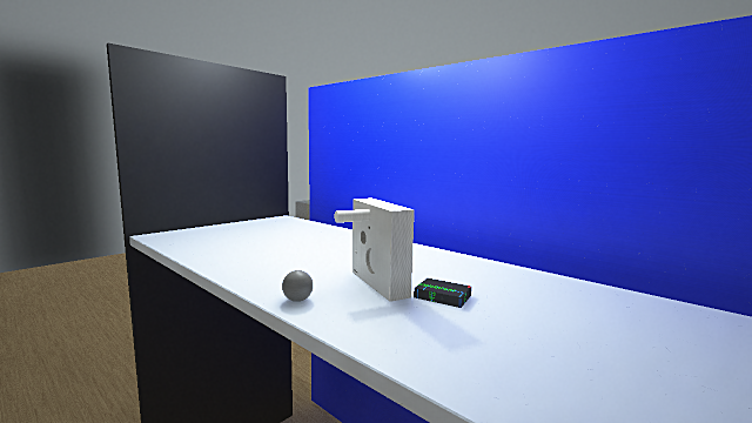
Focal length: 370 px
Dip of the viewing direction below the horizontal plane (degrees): 9°
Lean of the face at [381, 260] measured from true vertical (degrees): 2°
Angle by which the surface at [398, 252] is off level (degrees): 90°
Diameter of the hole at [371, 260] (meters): 0.05 meters
